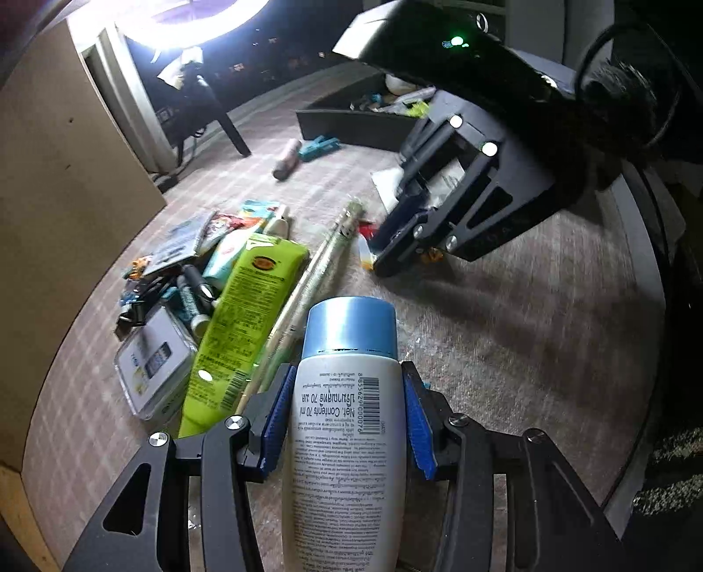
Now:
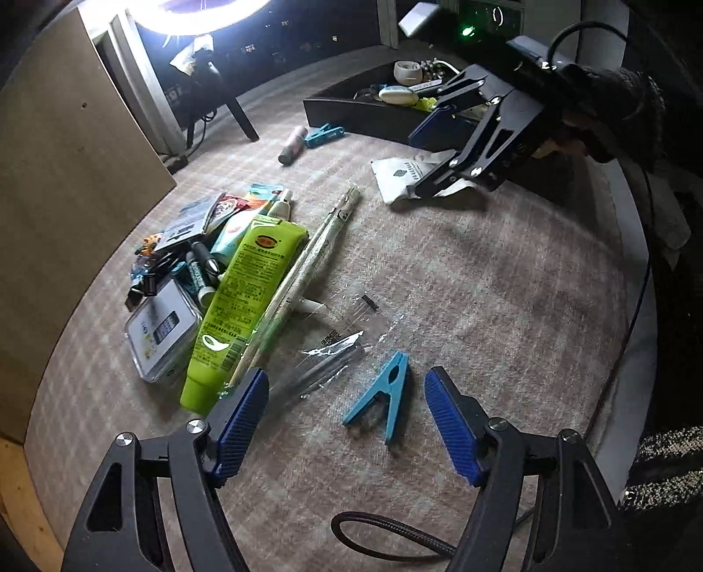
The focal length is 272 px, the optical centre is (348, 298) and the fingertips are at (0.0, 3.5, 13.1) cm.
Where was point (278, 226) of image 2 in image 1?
[276, 245]
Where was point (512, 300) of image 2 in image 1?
[531, 313]
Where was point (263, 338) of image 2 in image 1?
[266, 371]
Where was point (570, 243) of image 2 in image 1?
[580, 248]
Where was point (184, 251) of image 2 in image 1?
[175, 275]
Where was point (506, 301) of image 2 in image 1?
[525, 314]
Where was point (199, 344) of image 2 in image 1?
[195, 380]
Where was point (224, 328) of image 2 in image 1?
[221, 361]
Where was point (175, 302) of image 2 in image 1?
[166, 331]
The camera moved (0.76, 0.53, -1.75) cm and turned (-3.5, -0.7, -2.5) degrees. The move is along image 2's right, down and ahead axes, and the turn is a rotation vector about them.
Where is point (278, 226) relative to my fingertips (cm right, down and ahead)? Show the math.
Match in image 1: (276, 245)
Lens distortion: small
With the camera's turn undone = (276, 245) rotated by (3.5, 0.7, 2.5) degrees = (281, 225)
Parallax in x = 281 - 278 = 3 px, too small to triangulate
Estimated depth ≈ 19.1 cm
Right of the camera ≈ -5.2 cm
Down from the camera ≈ -5.4 cm
From the fingertips = (right, down, depth) - fingertips = (-5.2, -5.4, 19.1) - (0.0, 3.5, 13.1) = (-5.2, -8.9, 6.0) cm
Would the fingertips close on that exact spot? no
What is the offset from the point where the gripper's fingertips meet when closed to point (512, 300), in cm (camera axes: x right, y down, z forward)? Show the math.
Match in image 1: (531, 313)
Lens distortion: too large to triangulate
Estimated depth ≈ 17.2 cm
Right of the camera ≈ 11.9 cm
Down from the camera ≈ 0.1 cm
From the fingertips = (right, down, depth) - fingertips = (11.9, 0.1, 17.2) - (0.0, 3.5, 13.1) = (11.9, -3.4, 4.1) cm
Would the fingertips close on that exact spot? no
